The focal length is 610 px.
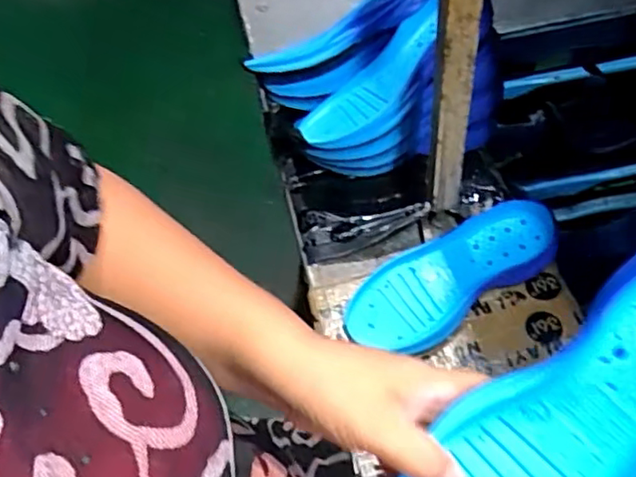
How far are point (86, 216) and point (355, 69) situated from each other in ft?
1.246

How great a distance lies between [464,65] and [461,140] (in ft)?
0.241

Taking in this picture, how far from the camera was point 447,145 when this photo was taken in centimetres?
51.7

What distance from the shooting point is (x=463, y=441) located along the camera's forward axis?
32.3cm

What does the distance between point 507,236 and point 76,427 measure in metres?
0.471

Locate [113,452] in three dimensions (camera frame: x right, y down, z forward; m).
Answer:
(-0.069, 0.073, 0.216)

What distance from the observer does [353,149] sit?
61.9cm

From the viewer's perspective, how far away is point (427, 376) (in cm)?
33.5

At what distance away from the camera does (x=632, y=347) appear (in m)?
0.299

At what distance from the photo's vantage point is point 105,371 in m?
0.231

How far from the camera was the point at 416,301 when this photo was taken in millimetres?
568

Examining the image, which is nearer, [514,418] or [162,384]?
[162,384]

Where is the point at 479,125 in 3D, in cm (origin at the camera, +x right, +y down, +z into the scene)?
(17.9, -12.4, 66.4)

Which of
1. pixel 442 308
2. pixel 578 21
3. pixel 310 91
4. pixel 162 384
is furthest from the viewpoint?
pixel 578 21

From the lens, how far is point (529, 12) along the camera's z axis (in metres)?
0.833

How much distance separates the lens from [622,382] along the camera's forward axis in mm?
298

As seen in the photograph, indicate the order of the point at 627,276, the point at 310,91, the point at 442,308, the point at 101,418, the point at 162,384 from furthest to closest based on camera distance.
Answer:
the point at 310,91 > the point at 442,308 > the point at 627,276 > the point at 162,384 > the point at 101,418

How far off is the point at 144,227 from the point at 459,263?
30.8 centimetres

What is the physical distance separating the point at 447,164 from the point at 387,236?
12.0cm

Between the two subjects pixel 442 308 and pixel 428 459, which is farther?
pixel 442 308

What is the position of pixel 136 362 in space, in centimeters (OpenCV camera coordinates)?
(-6.9, 4.8, 24.3)

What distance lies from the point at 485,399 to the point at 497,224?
0.304 metres

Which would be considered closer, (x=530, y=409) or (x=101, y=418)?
(x=101, y=418)
